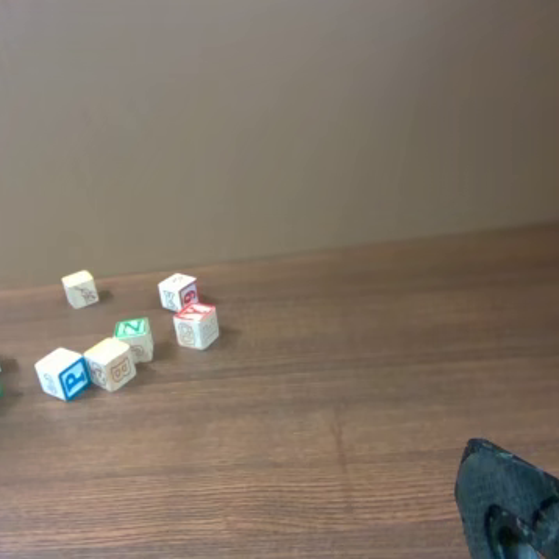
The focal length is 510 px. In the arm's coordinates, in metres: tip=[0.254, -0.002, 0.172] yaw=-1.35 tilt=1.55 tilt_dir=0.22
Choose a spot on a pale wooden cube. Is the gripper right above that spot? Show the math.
Pale wooden cube: pixel (195, 319)
Where the gripper would land: below the picture
Error right in the picture ~ -0.038 m
Error up in the picture ~ 0.329 m
Picture right, in the arm's axes = (cos(yaw), sin(yaw)) = (cos(-1.35), sin(-1.35)) = (0.219, -0.976)
Picture up, in the arm's axes = (-sin(yaw), cos(yaw)) = (0.976, 0.219)
Move = error right * picture right + error up * picture up = -0.038 * (0.219, -0.976) + 0.329 * (0.976, 0.219) = (0.313, 0.109) m
New position = tip + move = (0.254, -0.002) + (0.313, 0.109) = (0.567, 0.107) m
Distance to move = sqrt(0.313**2 + 0.109**2) = 0.331 m
Lined up (within 0.02 m)? 0.331 >= 0.02, so no
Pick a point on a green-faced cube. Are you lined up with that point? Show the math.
Green-faced cube: pixel (133, 333)
Where the gripper would land: below the picture
Error right in the picture ~ -0.094 m
Error up in the picture ~ 0.316 m
Picture right, in the arm's axes = (cos(yaw), sin(yaw)) = (cos(-1.35), sin(-1.35)) = (0.219, -0.976)
Picture up, in the arm's axes = (-sin(yaw), cos(yaw)) = (0.976, 0.219)
Move = error right * picture right + error up * picture up = -0.094 * (0.219, -0.976) + 0.316 * (0.976, 0.219) = (0.288, 0.161) m
New position = tip + move = (0.254, -0.002) + (0.288, 0.161) = (0.542, 0.159) m
Distance to move = sqrt(0.288**2 + 0.161**2) = 0.330 m
Lined up (within 0.02 m)? 0.330 >= 0.02, so no
